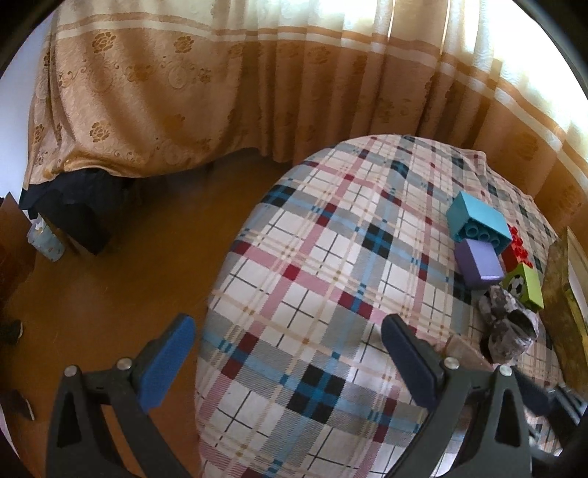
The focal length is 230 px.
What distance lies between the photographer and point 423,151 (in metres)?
0.238

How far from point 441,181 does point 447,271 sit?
0.129m

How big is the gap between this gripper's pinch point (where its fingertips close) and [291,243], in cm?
4.1

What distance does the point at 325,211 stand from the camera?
0.521ft

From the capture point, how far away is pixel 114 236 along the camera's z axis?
90.8 cm

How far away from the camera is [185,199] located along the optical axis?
105.9 centimetres

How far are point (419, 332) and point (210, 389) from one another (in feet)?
0.397

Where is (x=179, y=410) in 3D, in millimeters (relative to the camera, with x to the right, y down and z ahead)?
(-365, 534, 552)

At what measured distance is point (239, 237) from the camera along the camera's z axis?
0.143 m

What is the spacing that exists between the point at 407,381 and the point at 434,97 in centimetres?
64.8

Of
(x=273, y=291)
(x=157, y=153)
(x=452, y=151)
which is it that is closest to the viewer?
(x=273, y=291)

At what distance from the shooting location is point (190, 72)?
23.97 inches

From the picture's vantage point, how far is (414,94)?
0.406m

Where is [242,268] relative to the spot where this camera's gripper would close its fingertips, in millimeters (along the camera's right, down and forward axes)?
(-26, -25, -3)

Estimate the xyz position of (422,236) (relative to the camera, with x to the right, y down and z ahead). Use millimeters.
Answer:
(109, -12, 158)

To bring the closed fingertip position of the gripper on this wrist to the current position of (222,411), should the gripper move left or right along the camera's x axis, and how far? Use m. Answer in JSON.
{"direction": "left", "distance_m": 0.030}

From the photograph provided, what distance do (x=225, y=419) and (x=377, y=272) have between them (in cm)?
12.1

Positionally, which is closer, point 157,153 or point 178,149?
point 157,153

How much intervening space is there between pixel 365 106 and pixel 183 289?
0.910 m

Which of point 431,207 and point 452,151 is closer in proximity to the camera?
point 431,207

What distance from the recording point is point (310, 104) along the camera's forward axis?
727mm

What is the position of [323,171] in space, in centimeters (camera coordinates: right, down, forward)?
(3.2, -7.0, 18.7)

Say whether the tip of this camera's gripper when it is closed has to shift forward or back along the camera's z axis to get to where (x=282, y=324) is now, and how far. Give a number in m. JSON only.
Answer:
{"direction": "back", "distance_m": 0.020}

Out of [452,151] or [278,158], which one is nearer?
[452,151]

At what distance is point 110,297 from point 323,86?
1213mm

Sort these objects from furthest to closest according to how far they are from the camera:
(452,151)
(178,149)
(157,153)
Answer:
(178,149)
(157,153)
(452,151)

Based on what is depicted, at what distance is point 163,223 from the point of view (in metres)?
0.970
